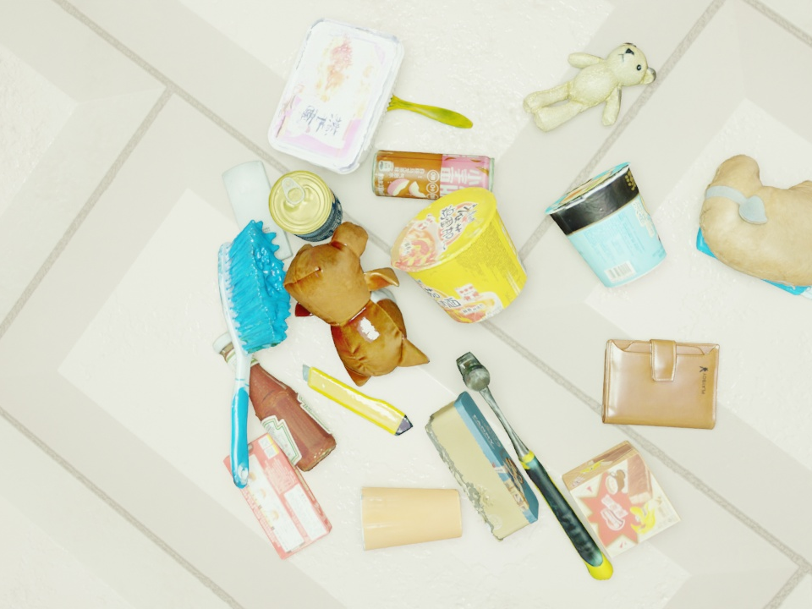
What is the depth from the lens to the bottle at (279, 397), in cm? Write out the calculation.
Edge pixels: (218, 337), (321, 461)
Real span across the line of sight ≈ 20.6 cm
Span in the image = sqrt((321 - 218)^2 + (461 - 337)^2) = 161 px
Focal length ≈ 780 px
Distance from the camera = focal length * real span / span in the image = 780 * 20.6 / 161 = 99.8 cm
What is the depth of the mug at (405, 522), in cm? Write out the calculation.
Edge pixels: (361, 520), (461, 514)
Real span across the line of sight ≈ 12.4 cm
Span in the image = sqrt((461 - 361)^2 + (520 - 514)^2) = 100 px
Distance from the camera = focal length * real span / span in the image = 780 * 12.4 / 100 = 96.7 cm
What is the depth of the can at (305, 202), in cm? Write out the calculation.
Edge pixels: (268, 207), (342, 207)
Real span across the line of sight ≈ 9.0 cm
Span in the image = 342 - 268 = 74 px
Distance from the camera = focal length * real span / span in the image = 780 * 9.0 / 74 = 94.9 cm
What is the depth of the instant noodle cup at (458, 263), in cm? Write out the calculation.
Edge pixels: (420, 210), (517, 297)
Real span across the line of sight ≈ 15.2 cm
Span in the image = sqrt((517 - 420)^2 + (297 - 210)^2) = 130 px
Distance from the camera = focal length * real span / span in the image = 780 * 15.2 / 130 = 91.2 cm
